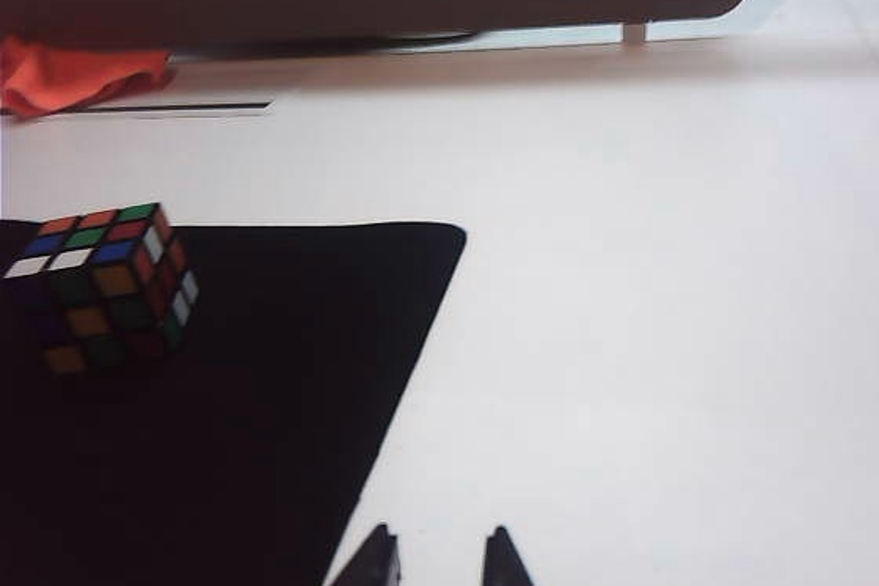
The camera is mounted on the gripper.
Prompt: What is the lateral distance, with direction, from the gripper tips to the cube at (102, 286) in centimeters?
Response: left by 18.0cm

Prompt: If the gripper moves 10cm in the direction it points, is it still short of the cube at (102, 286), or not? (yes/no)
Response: yes

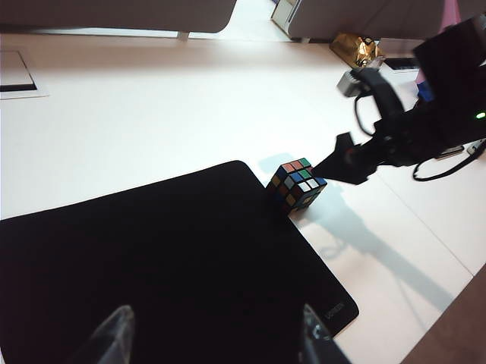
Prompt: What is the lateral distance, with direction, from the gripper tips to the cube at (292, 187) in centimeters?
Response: right by 6.8cm

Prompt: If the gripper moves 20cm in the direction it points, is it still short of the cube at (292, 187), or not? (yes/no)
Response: yes

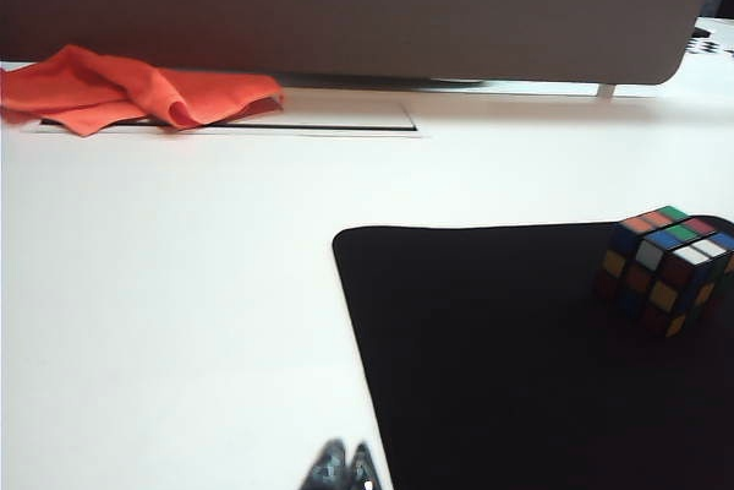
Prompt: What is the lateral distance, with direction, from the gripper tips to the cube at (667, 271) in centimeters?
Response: right by 16.8cm

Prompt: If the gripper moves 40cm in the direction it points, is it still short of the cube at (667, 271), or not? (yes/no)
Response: no

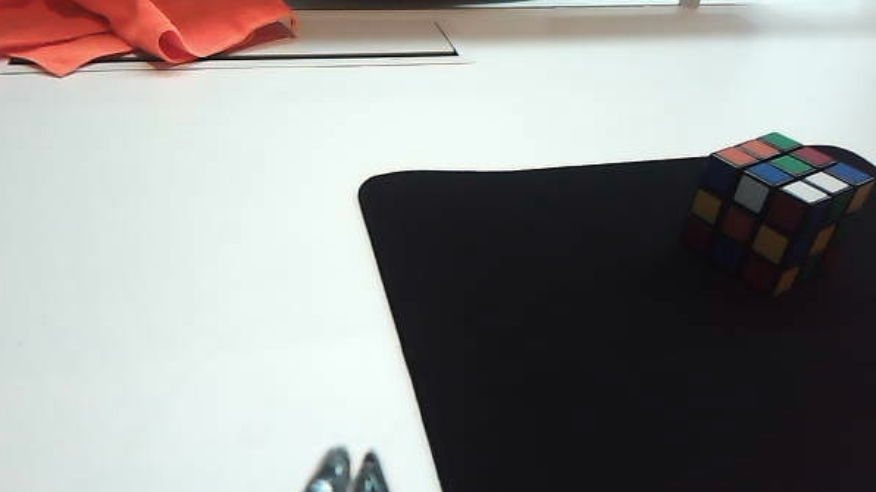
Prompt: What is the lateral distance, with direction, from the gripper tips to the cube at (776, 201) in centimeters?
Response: right by 18.0cm

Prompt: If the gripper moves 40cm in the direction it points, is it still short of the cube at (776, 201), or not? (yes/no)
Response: no

